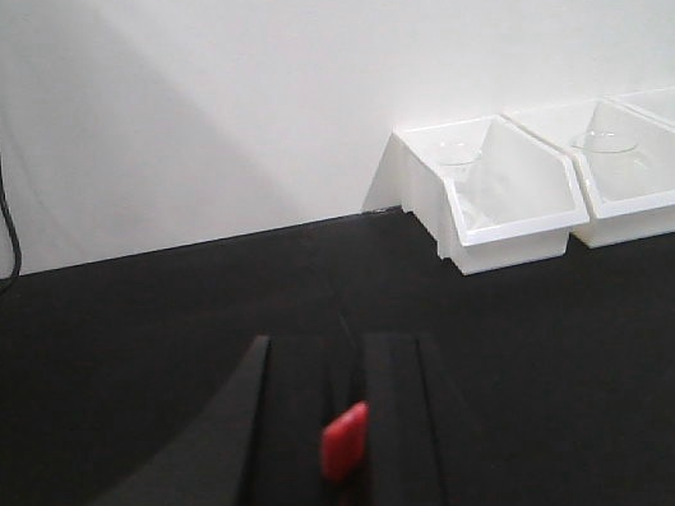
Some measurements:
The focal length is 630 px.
Query: The surface at column 92, row 203 is how far from the camera? Reply in plain English.
Result: 79.5 cm from the camera.
Query: What is the depth value of the surface at column 356, row 253? Reply in plain English.
Result: Approximately 79.2 cm.
Query: What distance separates the surface at column 357, row 245 from the camera? Reply in plain English.
Result: About 80.8 cm from the camera.
